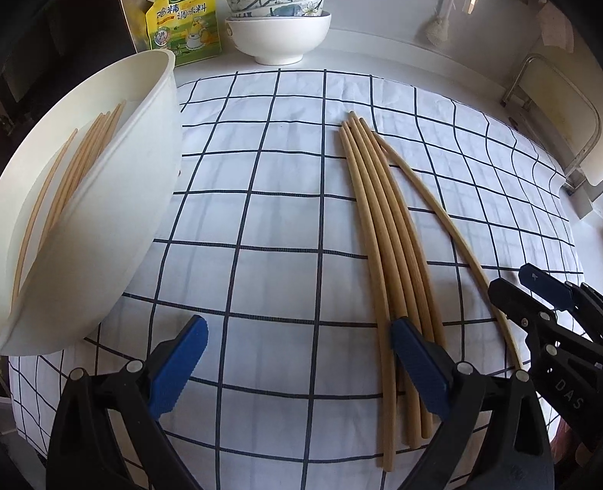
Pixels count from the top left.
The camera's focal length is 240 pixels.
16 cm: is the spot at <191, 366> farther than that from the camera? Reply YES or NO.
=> NO
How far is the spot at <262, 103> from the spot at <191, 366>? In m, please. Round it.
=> approx. 0.21 m
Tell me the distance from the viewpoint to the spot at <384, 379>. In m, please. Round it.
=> approx. 0.10 m
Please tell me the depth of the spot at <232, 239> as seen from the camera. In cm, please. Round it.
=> approx. 13 cm
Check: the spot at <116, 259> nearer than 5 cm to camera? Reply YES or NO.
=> NO
